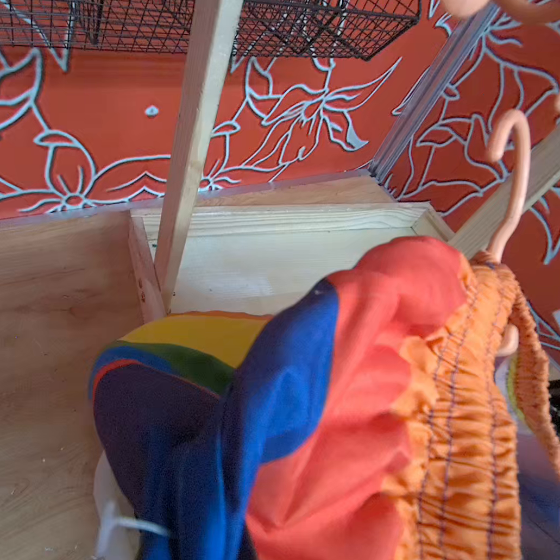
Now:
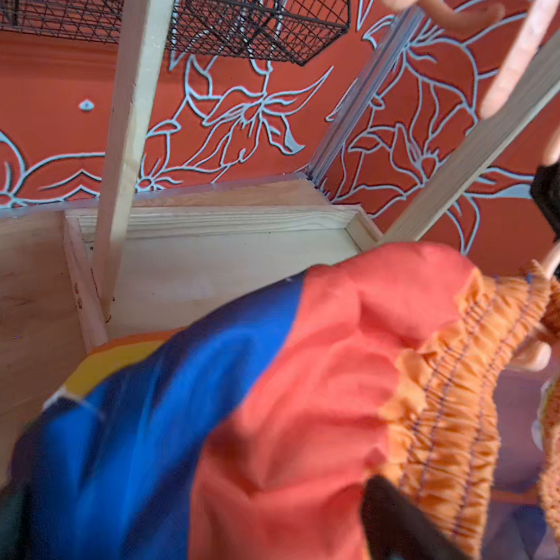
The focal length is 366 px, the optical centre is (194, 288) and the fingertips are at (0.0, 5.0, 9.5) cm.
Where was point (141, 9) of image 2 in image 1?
[210, 21]
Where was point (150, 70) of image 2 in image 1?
[216, 77]
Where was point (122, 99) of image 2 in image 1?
[189, 106]
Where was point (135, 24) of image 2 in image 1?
[203, 35]
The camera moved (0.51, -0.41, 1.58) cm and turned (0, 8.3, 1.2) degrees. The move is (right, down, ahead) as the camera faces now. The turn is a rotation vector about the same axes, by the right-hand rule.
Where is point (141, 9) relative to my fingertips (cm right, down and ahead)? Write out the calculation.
In image 1: (210, 21)
Lens distortion: small, but non-square pixels can throw off triangulation
Depth by eye ≈ 22.2 cm
Right of the camera ≈ -3.2 cm
Down from the camera ≈ -15.9 cm
Offset = (right, down, depth) − fingertips = (-3.2, -15.9, 22.2) − (0.0, 5.0, 9.5) = (-3.2, -20.9, 12.7) cm
Between the fingers? no
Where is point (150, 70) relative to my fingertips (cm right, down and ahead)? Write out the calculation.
In image 1: (216, 77)
Lens distortion: small
Without the rotation = (216, 77) rotated by (0, -8.3, -1.2) degrees = (158, 77)
Disparity in x = 158 − 150 = 8 px, too small to triangulate
Depth by eye ≈ 24.2 cm
Right of the camera ≈ -2.9 cm
Down from the camera ≈ -13.6 cm
Offset = (right, down, depth) − fingertips = (-2.9, -13.6, 24.2) − (0.0, 5.0, 9.5) = (-2.9, -18.6, 14.7) cm
Between the fingers? no
